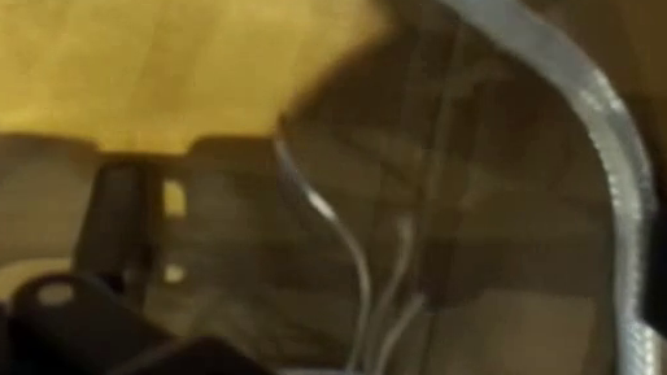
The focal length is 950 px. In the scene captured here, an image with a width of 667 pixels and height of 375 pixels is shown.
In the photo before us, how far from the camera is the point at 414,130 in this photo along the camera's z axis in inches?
5.60

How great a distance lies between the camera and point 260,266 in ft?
0.495

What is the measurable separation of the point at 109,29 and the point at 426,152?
0.165ft

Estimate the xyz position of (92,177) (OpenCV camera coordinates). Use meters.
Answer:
(-0.037, -0.002, 0.145)

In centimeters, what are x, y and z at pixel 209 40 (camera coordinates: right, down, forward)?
(-1.8, -2.1, 13.6)

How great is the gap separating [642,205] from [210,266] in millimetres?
65

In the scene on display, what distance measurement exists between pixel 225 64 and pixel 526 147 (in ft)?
0.151

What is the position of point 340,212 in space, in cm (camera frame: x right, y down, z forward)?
(0.1, 0.4, 14.7)

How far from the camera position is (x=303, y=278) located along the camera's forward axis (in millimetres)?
152

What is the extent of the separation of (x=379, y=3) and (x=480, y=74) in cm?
1.8

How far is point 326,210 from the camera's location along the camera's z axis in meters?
0.147

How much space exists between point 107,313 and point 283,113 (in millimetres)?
44

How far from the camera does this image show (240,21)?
0.443 feet

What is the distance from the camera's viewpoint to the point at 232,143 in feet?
0.468

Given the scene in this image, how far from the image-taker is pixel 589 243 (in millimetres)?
150

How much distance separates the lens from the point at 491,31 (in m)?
0.130

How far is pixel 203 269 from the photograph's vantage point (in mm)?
151

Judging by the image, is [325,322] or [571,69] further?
[325,322]

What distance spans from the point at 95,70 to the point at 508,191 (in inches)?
2.53
